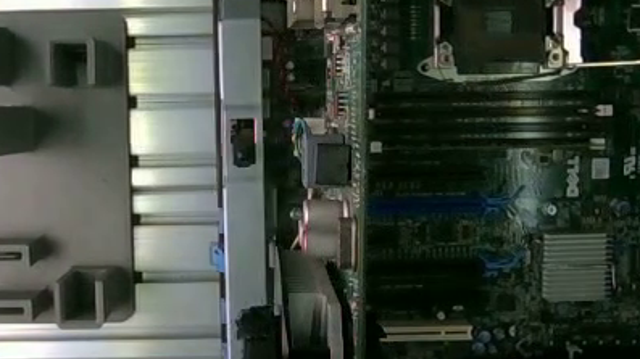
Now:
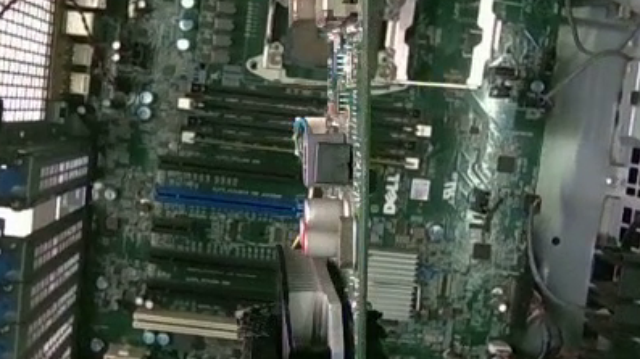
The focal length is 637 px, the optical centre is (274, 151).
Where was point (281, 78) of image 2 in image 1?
[452, 76]
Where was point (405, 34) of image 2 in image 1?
[573, 17]
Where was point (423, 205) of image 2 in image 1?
[605, 183]
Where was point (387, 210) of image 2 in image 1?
[570, 193]
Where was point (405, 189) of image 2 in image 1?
[586, 170]
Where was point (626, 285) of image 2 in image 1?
out of view
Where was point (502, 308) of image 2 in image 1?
out of view
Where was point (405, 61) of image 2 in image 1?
[578, 44]
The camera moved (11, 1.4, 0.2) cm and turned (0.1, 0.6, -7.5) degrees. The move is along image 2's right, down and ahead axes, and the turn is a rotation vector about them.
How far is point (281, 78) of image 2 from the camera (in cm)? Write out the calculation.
Match in image 1: (452, 76)
Lens distortion: small
With the camera's turn undone = (452, 76) rotated by (-0.1, -0.6, 7.5) degrees = (453, 101)
Parallax in x = 453 - 281 = 172 px
Pixels from centre = 453 - 274 = 179 px
Depth = (focal length * move right - pixels from centre * move ahead) / parallax = (637 * 11 - 179 * 0.2) / 172 = (7007 - 35.8) / 172 = 6971.2 / 172 = 40.5 cm
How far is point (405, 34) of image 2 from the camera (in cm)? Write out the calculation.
Match in image 1: (573, 17)
Lens distortion: small
With the camera's turn undone = (573, 17) rotated by (-0.1, -0.6, 7.5) degrees = (580, 58)
Parallax in x = 580 - 405 = 175 px
Pixels from centre = 580 - 274 = 306 px
Depth = (focal length * move right - pixels from centre * move ahead) / parallax = (637 * 11 - 306 * 0.2) / 175 = (7007 - 61.2) / 175 = 6945.8 / 175 = 39.7 cm
